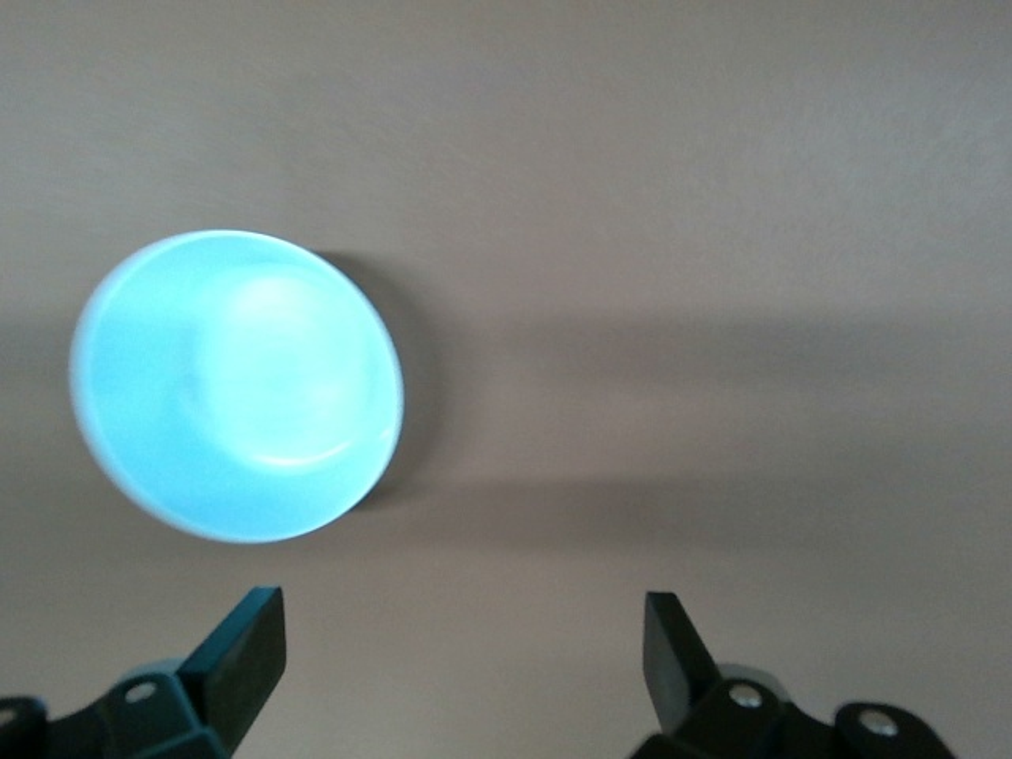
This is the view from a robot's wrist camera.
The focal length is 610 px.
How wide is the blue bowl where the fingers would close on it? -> approximately 12.0 centimetres
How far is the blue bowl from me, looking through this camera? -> approximately 26.4 centimetres
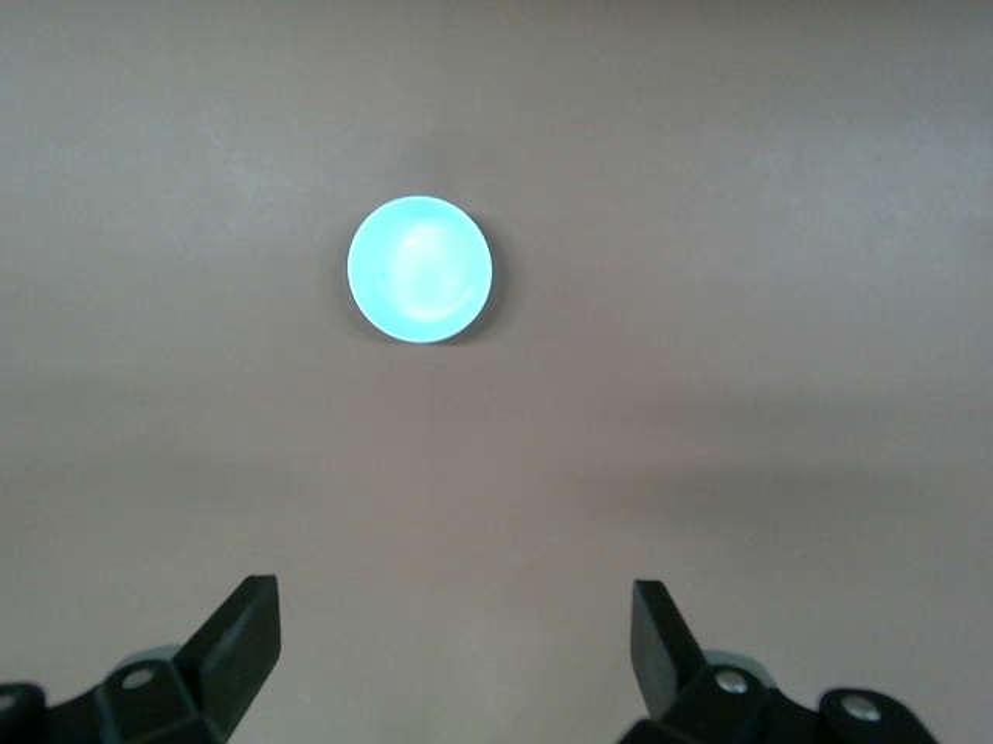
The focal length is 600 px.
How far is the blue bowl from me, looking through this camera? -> approximately 52.9 centimetres
